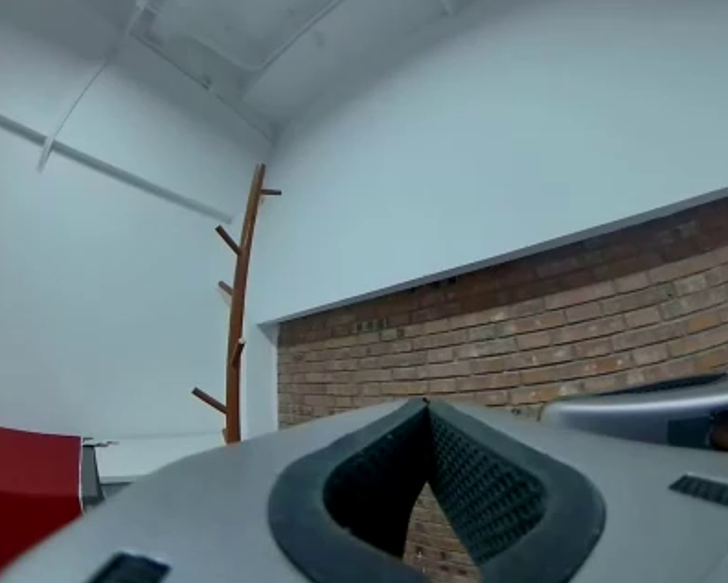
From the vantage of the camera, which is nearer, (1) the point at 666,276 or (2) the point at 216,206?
(1) the point at 666,276

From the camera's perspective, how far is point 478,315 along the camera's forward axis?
3.115 feet

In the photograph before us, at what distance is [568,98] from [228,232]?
2.028 metres

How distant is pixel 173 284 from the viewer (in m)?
1.519

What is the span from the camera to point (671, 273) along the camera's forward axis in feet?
1.695

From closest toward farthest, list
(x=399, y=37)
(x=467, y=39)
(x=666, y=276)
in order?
(x=666, y=276) < (x=467, y=39) < (x=399, y=37)

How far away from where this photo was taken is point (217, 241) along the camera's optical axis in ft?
5.831

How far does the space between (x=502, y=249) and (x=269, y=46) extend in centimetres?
216.3

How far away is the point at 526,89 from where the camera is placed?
80.9cm

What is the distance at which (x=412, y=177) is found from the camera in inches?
43.82

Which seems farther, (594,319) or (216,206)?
(216,206)

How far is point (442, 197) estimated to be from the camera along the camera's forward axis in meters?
0.992

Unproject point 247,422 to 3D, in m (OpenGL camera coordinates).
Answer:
(-0.696, -0.757, -1.554)

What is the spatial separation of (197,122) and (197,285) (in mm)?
1144

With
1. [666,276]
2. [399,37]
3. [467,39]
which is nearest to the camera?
[666,276]

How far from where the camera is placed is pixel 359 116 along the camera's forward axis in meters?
1.482

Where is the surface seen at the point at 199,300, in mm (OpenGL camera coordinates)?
(-993, -65, -1620)

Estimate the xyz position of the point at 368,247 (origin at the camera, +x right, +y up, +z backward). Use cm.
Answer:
(1.7, 19.2, -120.1)

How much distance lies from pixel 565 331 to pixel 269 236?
5.779 feet

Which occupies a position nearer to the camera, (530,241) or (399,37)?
(530,241)

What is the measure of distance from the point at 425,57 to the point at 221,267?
1776mm

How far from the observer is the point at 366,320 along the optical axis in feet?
4.324

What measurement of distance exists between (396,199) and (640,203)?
912 millimetres
